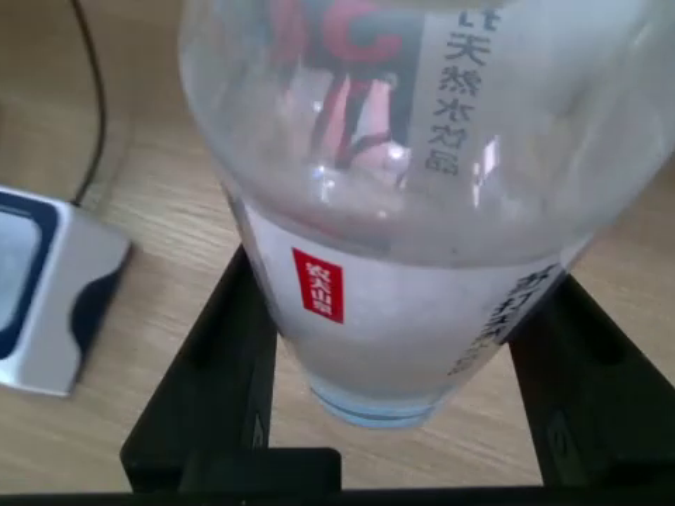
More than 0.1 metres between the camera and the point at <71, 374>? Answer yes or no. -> Yes.
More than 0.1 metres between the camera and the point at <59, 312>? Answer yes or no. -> Yes.
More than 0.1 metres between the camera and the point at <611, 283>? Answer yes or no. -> Yes.
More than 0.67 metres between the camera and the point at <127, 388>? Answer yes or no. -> No.
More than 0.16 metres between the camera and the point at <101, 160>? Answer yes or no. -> Yes.
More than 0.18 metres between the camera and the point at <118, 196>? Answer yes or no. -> Yes.
